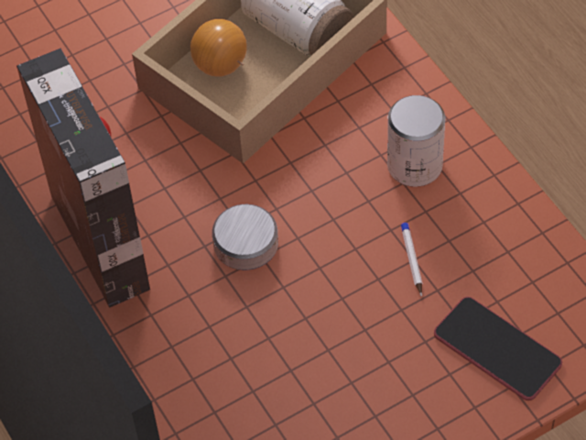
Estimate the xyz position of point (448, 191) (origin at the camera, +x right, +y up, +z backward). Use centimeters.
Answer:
(20.6, 3.8, -228.5)

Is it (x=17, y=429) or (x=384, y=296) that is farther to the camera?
(x=17, y=429)

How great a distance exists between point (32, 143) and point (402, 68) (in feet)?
1.713

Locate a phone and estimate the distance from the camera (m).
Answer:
[498, 348], 2.139 m

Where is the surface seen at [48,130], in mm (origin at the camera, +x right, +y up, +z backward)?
(-290, 106, -2042)

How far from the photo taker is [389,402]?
83.14 inches

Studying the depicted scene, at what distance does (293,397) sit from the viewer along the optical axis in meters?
2.121

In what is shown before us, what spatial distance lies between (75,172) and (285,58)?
53.0cm

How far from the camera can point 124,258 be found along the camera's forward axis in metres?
2.132

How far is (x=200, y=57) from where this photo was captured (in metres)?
2.355

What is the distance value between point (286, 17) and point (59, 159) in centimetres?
46.4

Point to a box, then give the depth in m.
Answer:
(85, 176), 1.974 m

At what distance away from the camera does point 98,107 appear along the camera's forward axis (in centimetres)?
238.5

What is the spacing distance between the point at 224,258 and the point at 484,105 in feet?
4.105

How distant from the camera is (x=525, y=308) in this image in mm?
2180

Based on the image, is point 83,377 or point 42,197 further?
point 42,197

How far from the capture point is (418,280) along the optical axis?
86.54 inches

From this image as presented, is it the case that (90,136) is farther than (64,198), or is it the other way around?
(64,198)

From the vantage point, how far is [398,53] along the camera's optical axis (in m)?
2.419
